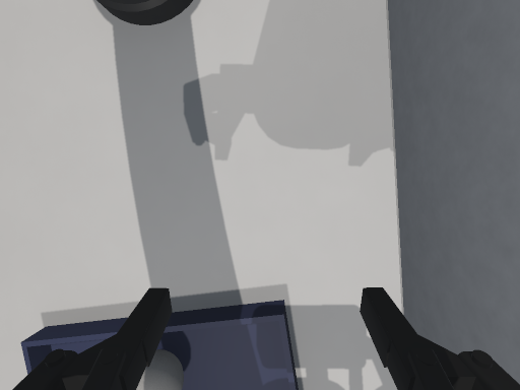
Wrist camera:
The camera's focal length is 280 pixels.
Sideways adjustment for the ball @ (163, 373)? Answer in inches.
2.6 to the left

Along the approach vector, what's the offset from the TCP to the ball @ (163, 373)? Answer in inches.
1.7

Find how much the ball @ (163, 373) is above or below the end effector axis, per the wrist camera. Answer in inches.
3.8 down

How far is the surface at (137, 236) in front of your fingers, counting only the direction they point? Answer in inches.
3.9

How far to the side of the end effector does the surface at (9, 290) lie? Answer in inches.
8.1 to the left

Are my fingertips within 3.2 in of the surface at (311, 11)?
Nope

How big is the sideways gap from the hand to the surface at (137, 236), and which way? Answer in inches.
3.8 to the left

